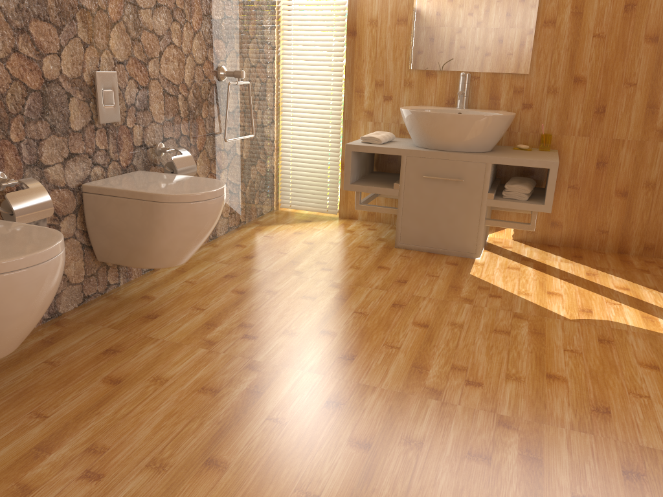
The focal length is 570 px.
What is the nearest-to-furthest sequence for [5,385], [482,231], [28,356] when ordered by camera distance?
[5,385] < [28,356] < [482,231]

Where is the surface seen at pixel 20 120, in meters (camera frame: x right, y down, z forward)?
(-1.06, -0.44, 1.95)

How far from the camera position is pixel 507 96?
3.35 metres

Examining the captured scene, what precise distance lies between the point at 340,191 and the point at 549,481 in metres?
2.64

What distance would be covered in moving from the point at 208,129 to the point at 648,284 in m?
2.40

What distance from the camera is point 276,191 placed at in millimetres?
3993

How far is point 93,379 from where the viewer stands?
72.7 inches

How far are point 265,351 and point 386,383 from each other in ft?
1.50

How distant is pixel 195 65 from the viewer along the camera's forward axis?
2875mm

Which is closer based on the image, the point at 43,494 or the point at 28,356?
the point at 43,494

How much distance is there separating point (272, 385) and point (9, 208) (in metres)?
1.02

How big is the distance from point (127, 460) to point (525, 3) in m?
3.01

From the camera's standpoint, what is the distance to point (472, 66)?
337cm

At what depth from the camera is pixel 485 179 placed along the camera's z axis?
9.96 ft

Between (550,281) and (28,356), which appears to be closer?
(28,356)

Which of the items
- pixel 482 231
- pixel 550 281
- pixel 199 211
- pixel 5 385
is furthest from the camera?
pixel 482 231

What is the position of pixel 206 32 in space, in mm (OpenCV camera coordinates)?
(-635, -1100, 2925)

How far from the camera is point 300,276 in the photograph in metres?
2.81

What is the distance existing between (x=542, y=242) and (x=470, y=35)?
130cm

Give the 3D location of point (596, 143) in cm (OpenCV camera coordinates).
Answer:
(150, -59, 326)

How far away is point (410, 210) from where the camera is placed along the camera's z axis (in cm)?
322

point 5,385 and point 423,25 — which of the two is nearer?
point 5,385

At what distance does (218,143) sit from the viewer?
318 centimetres
